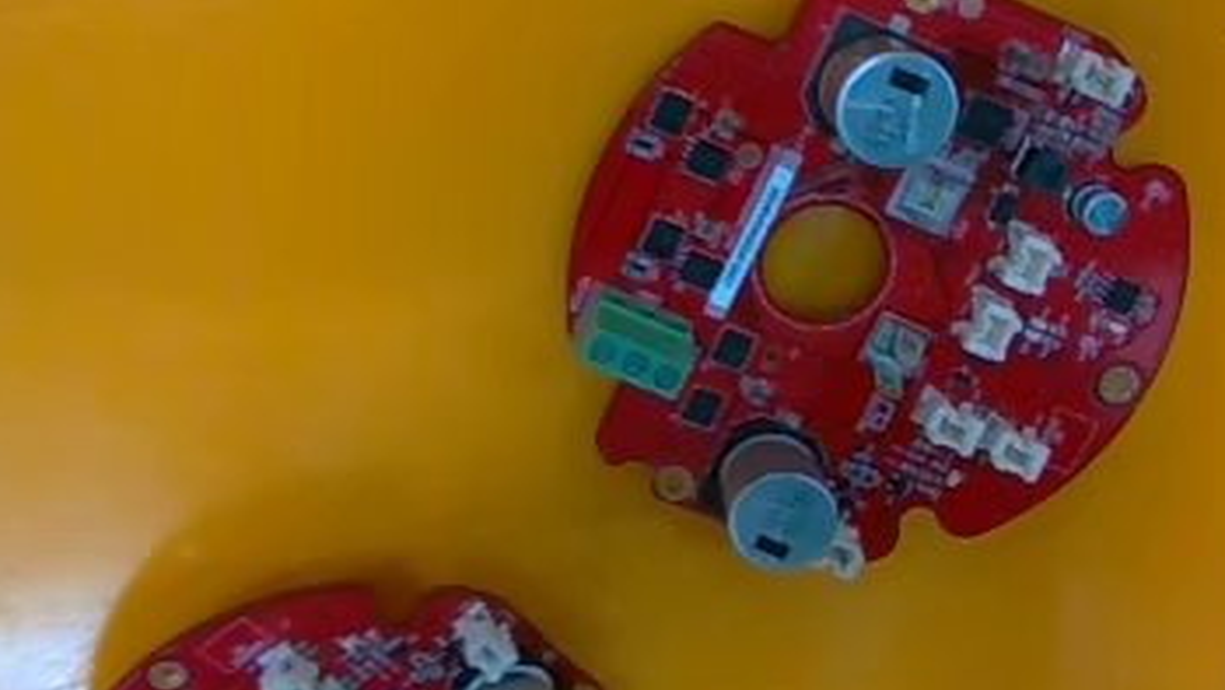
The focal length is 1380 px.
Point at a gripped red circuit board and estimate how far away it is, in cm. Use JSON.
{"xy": [1020, 295], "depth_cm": 20.5}
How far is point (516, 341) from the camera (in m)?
0.22
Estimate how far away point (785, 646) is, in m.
0.24
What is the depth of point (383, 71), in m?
0.20
